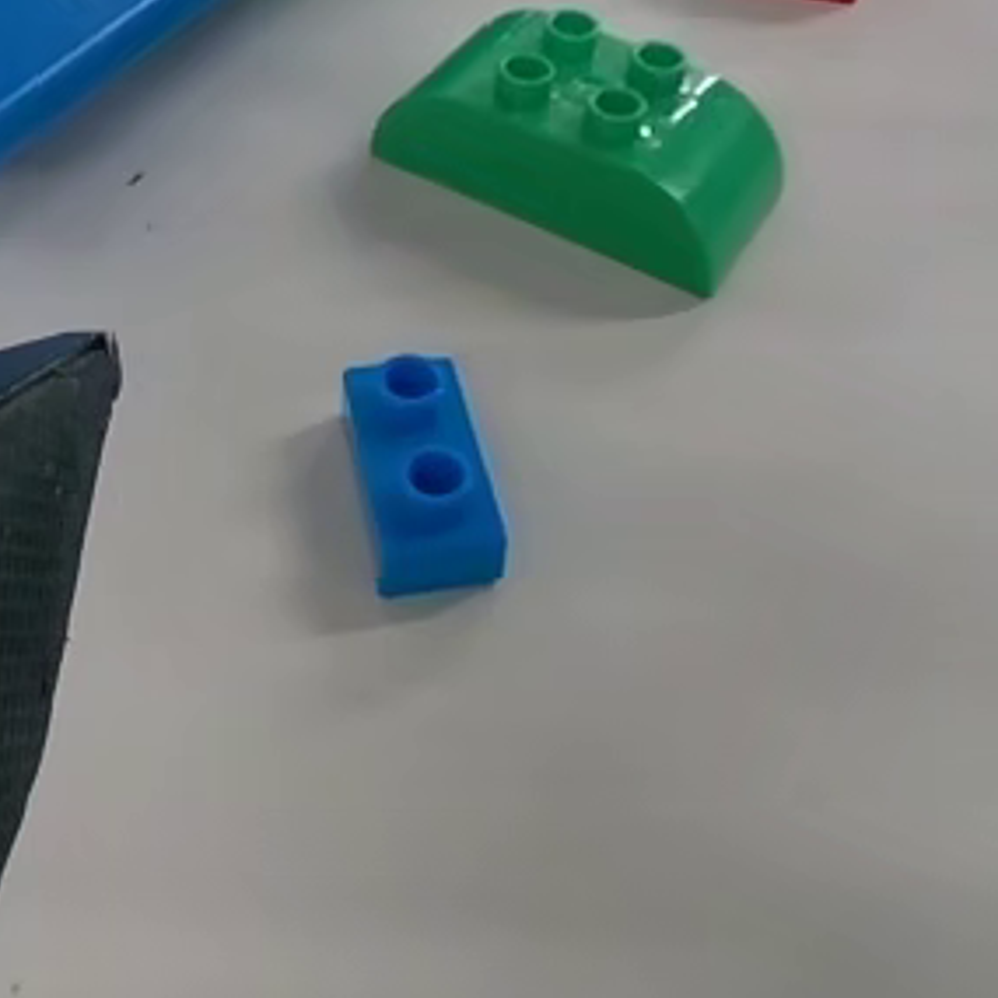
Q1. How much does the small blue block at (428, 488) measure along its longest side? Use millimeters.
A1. 33mm, roughly.

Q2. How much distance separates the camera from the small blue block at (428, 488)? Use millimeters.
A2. It's 187mm away.

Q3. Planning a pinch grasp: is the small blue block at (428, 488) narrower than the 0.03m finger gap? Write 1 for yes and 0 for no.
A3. 1

